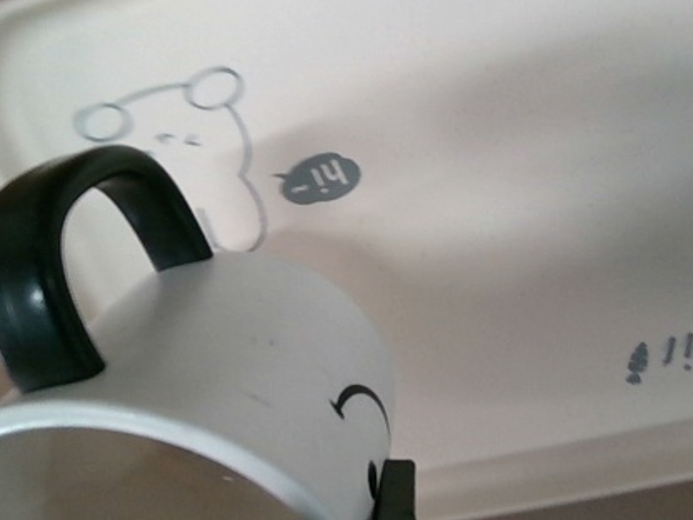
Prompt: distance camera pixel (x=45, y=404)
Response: Approx. 4.7 inches.

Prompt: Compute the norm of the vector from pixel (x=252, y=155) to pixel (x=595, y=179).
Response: Approx. 4.5 inches.

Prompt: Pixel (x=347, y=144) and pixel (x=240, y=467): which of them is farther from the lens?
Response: Pixel (x=347, y=144).

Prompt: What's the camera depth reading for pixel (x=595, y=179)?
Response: Approx. 8.0 inches.

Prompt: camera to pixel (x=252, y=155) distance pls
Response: Approx. 8.6 inches.

